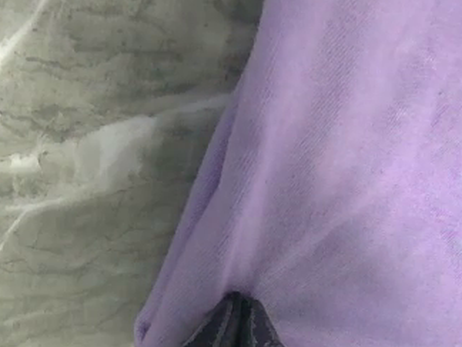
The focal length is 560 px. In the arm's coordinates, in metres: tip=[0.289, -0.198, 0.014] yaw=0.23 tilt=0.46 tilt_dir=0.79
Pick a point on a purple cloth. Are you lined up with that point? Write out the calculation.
Purple cloth: at (459, 182)
Where the gripper would land: (234, 297)
Error right in the image ≈ 0.066 m
Error up in the image ≈ 0.024 m
Image right, in the arm's axes = (cos(yaw), sin(yaw)) = (cos(0.23), sin(0.23)) = (0.974, 0.228)
Image up, in the arm's axes = (-sin(yaw), cos(yaw)) = (-0.228, 0.974)
Move = error right × image right + error up × image up = 0.066 × (0.974, 0.228) + 0.024 × (-0.228, 0.974) = (0.059, 0.038) m
New position = tip + move = (0.289, -0.198) + (0.059, 0.038) = (0.348, -0.160) m
Distance to move = √(0.059² + 0.038²) = 0.070 m
Lined up (within 0.02 m)? 0.070 ≥ 0.02, so no
